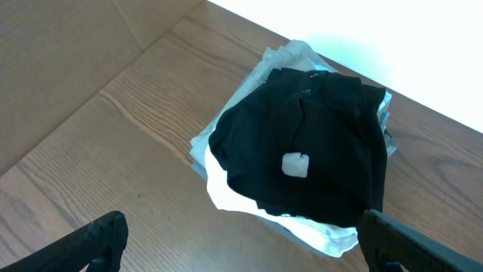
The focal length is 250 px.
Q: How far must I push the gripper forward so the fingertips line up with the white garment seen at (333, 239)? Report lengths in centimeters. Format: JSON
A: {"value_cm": 14.4}
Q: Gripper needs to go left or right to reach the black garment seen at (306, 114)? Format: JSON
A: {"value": "right"}
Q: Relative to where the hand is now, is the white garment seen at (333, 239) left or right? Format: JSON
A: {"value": "right"}
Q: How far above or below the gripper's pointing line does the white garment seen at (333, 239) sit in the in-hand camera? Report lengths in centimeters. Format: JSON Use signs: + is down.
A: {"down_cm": 17.5}
